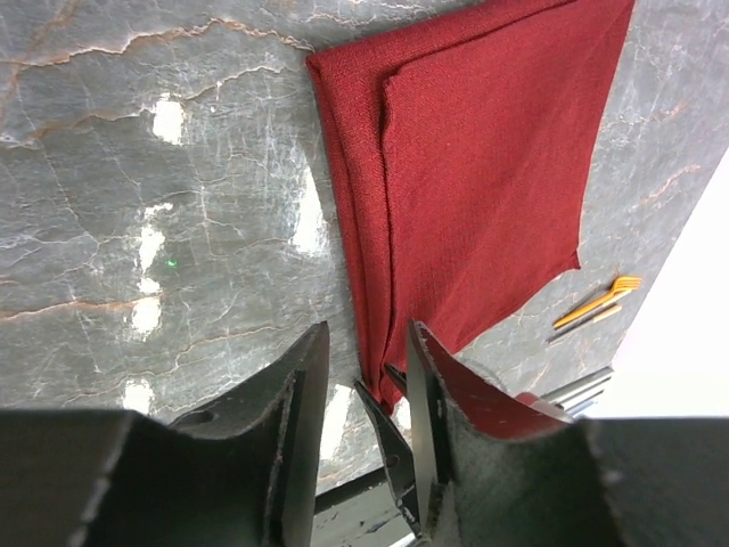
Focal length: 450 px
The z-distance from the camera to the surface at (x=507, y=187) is 30 centimetres.
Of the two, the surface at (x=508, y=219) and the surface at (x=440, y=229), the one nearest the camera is the surface at (x=440, y=229).
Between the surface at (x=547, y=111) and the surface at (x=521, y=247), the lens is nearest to the surface at (x=547, y=111).
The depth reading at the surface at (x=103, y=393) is 19 centimetres.
